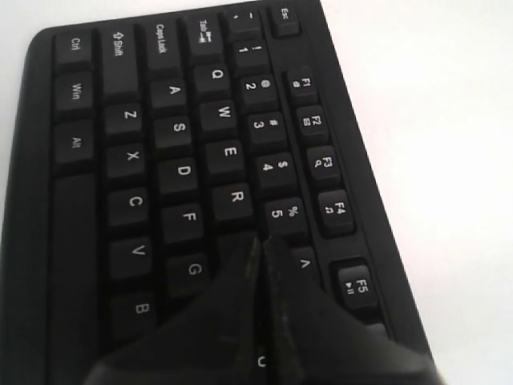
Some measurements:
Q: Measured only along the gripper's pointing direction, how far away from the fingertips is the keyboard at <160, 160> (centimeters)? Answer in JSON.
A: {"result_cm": 4.8}
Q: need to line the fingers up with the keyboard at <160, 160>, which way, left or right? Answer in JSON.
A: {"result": "left"}
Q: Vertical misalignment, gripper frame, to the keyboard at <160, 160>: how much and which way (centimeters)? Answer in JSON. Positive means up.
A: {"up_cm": 2.5}
